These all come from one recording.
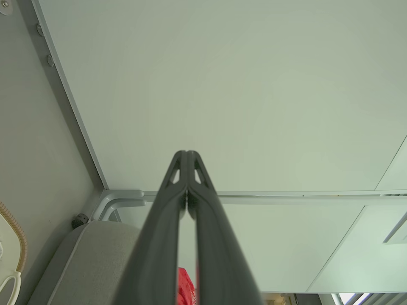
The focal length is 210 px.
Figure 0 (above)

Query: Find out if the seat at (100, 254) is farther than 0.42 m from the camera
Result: Yes.
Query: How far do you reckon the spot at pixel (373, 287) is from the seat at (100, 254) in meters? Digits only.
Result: 1.515
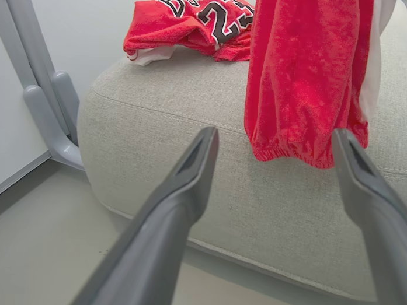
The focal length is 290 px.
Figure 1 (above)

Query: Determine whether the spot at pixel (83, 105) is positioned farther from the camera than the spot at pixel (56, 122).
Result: No.
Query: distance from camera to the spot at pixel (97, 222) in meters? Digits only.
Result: 0.697
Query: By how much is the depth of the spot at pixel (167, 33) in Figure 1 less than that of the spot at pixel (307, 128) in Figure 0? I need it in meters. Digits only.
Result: 0.329
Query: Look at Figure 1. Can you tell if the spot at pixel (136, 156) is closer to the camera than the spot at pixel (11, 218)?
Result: Yes.
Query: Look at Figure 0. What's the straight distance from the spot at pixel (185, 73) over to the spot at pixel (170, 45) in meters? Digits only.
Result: 0.091
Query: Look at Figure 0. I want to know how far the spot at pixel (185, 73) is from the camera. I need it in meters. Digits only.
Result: 0.663
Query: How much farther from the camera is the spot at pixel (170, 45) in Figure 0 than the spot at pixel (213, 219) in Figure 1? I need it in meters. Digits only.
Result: 0.187
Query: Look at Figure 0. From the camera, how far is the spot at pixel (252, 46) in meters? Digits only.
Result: 0.616
